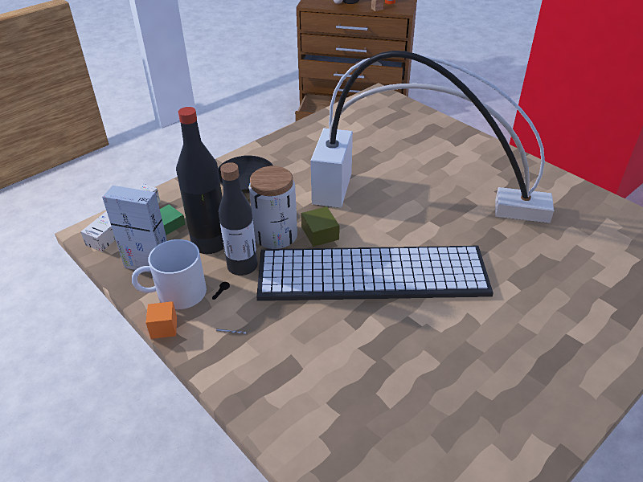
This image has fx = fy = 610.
Query: I'd like the distance from the camera to the jar at pixel (273,206). Use inches.
Result: 45.0 in
Query: Distance of the keyboard at pixel (372,273) from the lens? Use inches.
Result: 45.2 in
Query: How far apart are the bottle at pixel (236,224) and the spot at (546,88) in real space, point to point? Use inches.
Result: 69.7 in
Query: Let me know the depth of the mug at pixel (176,283). Use inches.
Result: 41.8 in
Query: Taking the spot at (337,284) as the reference, how far behind it is the spot at (157,180) in depth? Use inches.
Result: 59.6 in
Query: What's the distance to the bottle at pixel (236,224) from the camera position? Use inches.
Result: 42.6 in
Query: If I drew a straight line from the mug at pixel (176,283) to the jar at pixel (273,206), how long would it be? Use inches.
Result: 9.1 in
Query: What's the camera depth reading for the spot at (231,247)? Use inches.
Result: 44.2 in
